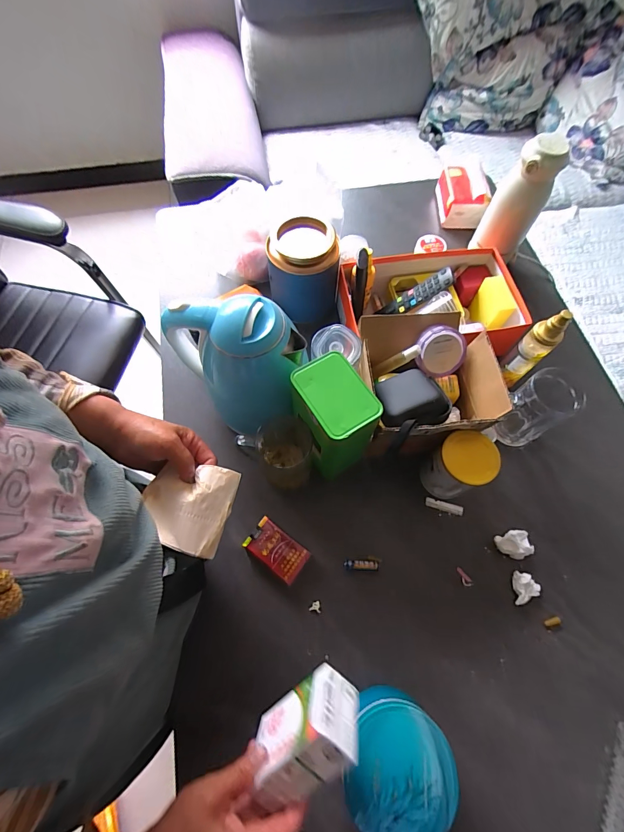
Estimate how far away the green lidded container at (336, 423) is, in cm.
49.5
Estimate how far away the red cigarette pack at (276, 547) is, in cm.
52.0
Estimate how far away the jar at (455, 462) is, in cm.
51.6
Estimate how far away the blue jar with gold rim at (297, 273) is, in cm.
65.4
